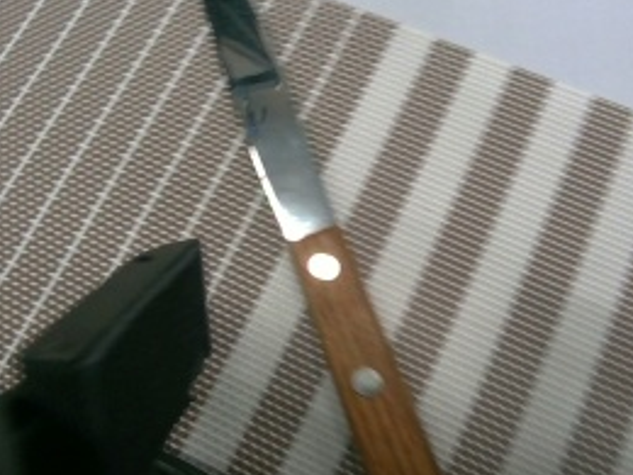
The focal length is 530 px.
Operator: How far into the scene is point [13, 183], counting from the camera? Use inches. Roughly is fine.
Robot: approximately 6in
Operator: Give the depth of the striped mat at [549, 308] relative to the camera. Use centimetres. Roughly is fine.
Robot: approximately 12cm
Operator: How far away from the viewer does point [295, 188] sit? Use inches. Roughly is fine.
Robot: approximately 5in
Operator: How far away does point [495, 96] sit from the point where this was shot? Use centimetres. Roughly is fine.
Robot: approximately 13cm
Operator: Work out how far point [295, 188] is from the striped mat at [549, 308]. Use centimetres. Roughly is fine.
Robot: approximately 7cm
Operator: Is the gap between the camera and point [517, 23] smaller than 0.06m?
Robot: no
